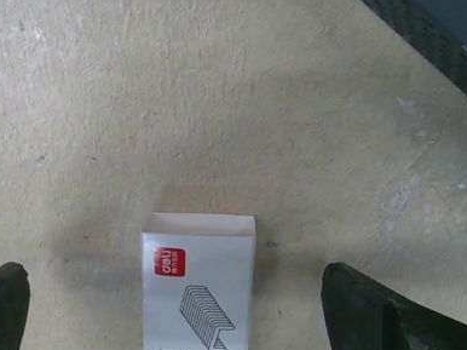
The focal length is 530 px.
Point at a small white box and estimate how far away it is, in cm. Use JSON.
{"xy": [197, 245], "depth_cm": 13.9}
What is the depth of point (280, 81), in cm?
13.7
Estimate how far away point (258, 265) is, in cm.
15.8
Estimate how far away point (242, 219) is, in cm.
14.9
